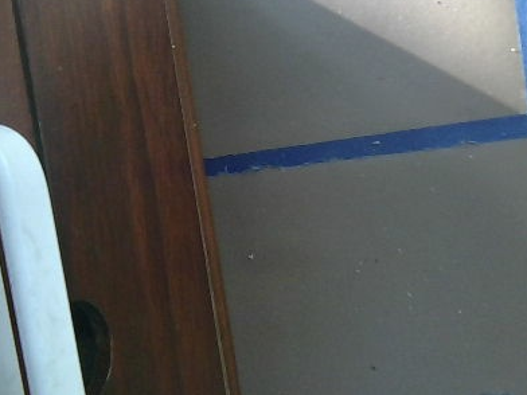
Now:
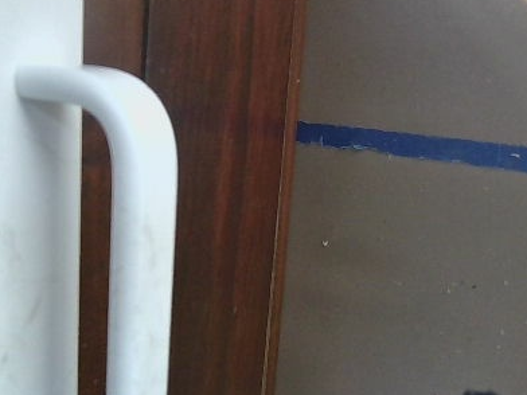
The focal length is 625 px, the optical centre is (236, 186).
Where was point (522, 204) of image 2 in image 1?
[393, 181]
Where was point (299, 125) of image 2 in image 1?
[205, 162]
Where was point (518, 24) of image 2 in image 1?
[349, 39]
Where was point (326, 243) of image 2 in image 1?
[251, 256]
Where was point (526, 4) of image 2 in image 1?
[350, 22]
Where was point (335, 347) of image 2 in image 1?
[281, 346]
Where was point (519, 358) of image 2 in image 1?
[428, 312]
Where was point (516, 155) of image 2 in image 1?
[377, 142]
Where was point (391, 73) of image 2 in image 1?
[266, 101]
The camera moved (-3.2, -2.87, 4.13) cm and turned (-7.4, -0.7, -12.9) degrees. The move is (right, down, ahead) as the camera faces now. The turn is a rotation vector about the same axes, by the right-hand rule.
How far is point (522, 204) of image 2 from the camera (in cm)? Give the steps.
Match in image 1: (393, 181)
Lens distortion: small
Corrected for the turn = (393, 181) rotated by (7.4, 0.7, 12.9) degrees = (408, 137)
Shift in x = 408 - 522 = -114 px
Pixels from centre = 408 - 236 = 172 px
Depth = (focal length * move right - pixels from centre * move ahead) / shift = (625 * (-3.2) - 172 * 4.13) / (-114) = (-2000 - 710.36) / (-114) = -2710.36 / (-114) = 23.8 cm
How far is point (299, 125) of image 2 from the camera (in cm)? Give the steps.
Match in image 1: (205, 162)
Lens distortion: small
Corrected for the turn = (205, 162) rotated by (7.4, 0.7, 12.9) degrees = (228, 75)
Shift in x = 228 - 299 = -71 px
Pixels from centre = 228 - 236 = -8 px
Depth = (focal length * move right - pixels from centre * move ahead) / shift = (625 * (-3.2) - (-8) * 4.13) / (-71) = (-2000 - (-33.04)) / (-71) = -1966.96 / (-71) = 27.7 cm
